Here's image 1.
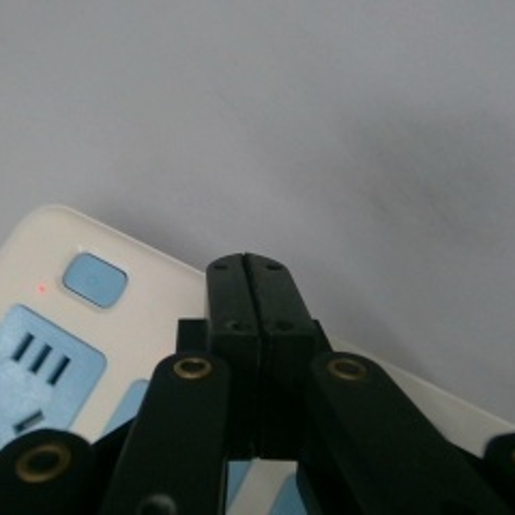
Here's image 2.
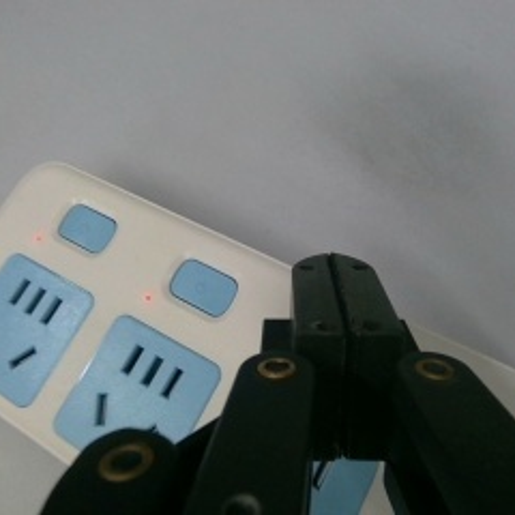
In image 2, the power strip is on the left.
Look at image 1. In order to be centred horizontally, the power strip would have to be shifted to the right.
